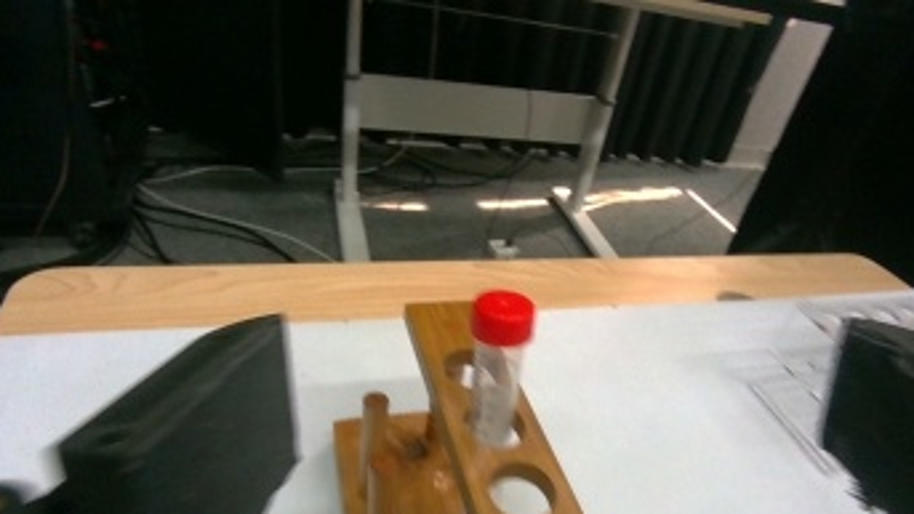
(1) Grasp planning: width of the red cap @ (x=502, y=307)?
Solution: About 0.020 metres.
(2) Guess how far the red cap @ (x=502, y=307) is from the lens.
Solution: About 0.187 metres.
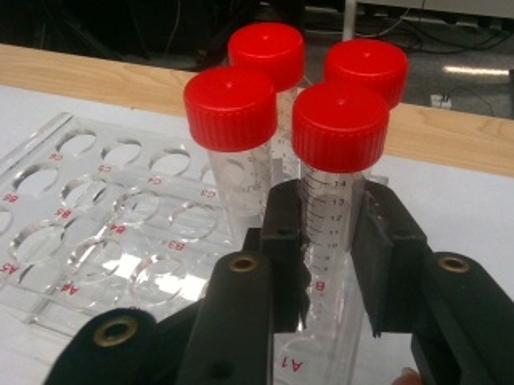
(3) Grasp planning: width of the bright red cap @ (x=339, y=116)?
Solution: About 0.016 metres.
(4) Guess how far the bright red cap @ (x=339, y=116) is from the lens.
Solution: About 0.059 metres.
